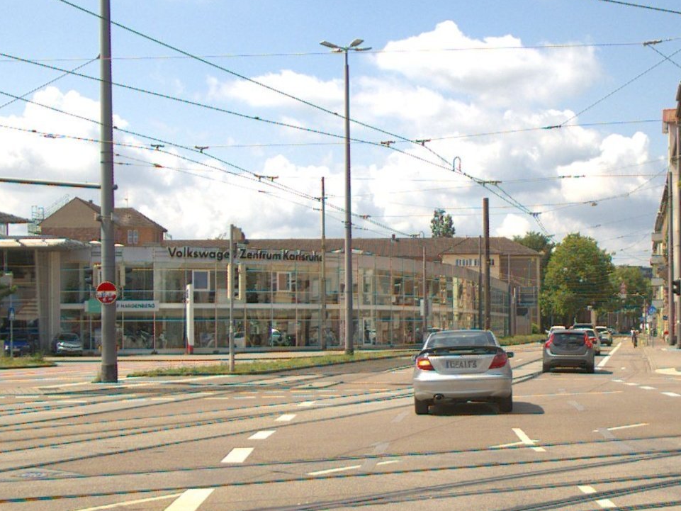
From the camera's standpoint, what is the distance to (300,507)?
31.1 feet

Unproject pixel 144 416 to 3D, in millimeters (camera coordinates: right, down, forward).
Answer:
(-3398, 2663, 19918)

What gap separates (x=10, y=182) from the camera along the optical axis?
33.7 m

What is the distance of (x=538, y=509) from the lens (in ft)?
29.6

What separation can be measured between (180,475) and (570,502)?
13.7ft

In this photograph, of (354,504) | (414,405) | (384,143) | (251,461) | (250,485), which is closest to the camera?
(354,504)

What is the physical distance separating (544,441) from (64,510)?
721cm

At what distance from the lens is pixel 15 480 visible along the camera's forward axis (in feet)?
37.1

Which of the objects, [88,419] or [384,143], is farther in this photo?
[384,143]

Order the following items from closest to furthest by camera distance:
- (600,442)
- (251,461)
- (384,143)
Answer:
(251,461) < (600,442) < (384,143)

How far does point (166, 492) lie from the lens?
10276 millimetres

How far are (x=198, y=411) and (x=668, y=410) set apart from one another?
8.32 m

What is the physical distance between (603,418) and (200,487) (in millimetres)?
8714

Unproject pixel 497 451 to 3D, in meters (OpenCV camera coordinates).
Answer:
(1.83, 2.19, 13.25)

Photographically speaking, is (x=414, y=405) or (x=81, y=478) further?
(x=414, y=405)

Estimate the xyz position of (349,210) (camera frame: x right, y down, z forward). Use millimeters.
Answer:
(427, -2033, 54381)

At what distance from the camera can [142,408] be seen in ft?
72.5

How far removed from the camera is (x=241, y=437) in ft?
50.8

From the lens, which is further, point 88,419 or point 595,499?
point 88,419

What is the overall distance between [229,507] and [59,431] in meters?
8.45

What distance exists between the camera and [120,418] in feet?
63.5

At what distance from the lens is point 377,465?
12.1 meters

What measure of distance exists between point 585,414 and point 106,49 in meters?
20.1
